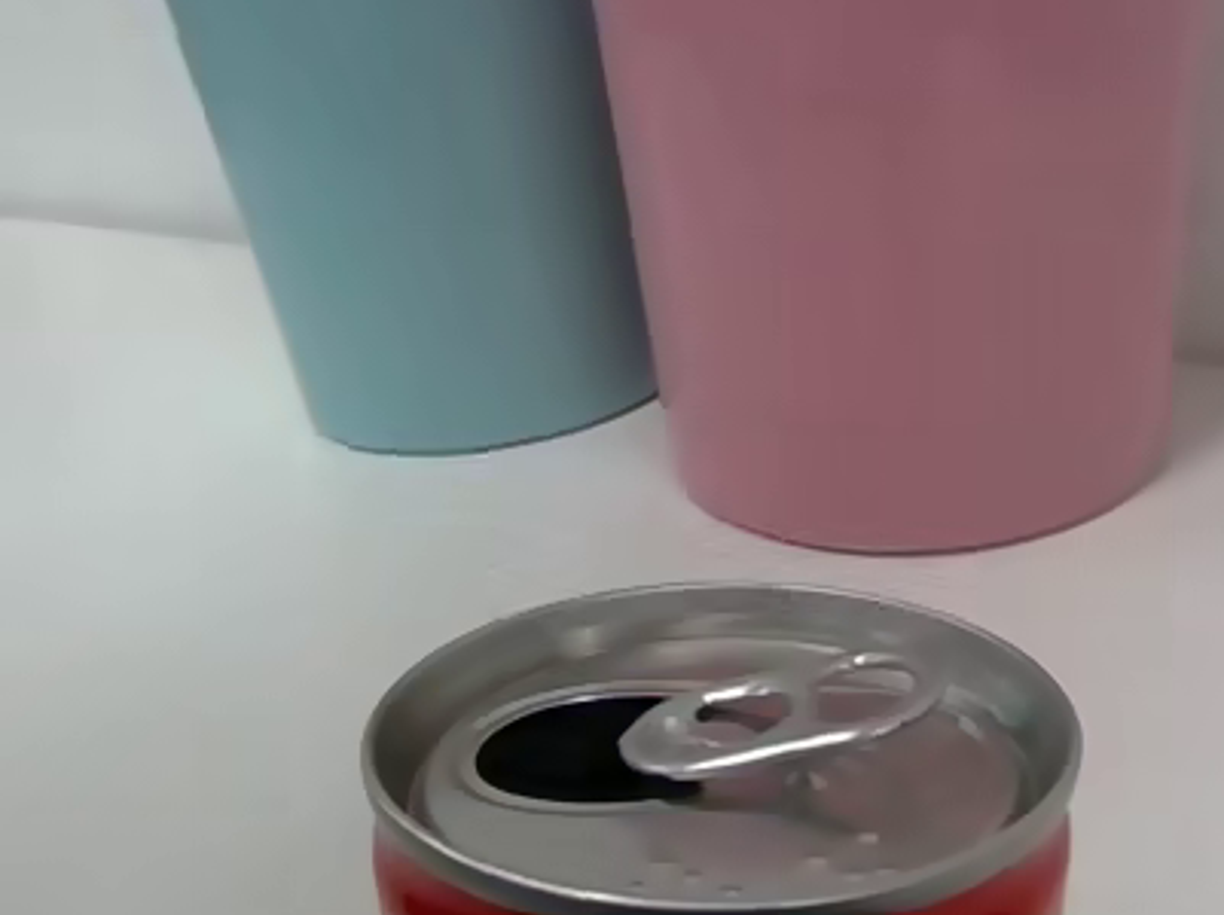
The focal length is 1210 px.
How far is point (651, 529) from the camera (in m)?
0.337
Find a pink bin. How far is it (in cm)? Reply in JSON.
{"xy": [898, 32], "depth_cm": 24.1}
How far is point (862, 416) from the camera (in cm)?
29.1
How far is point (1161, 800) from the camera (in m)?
0.226
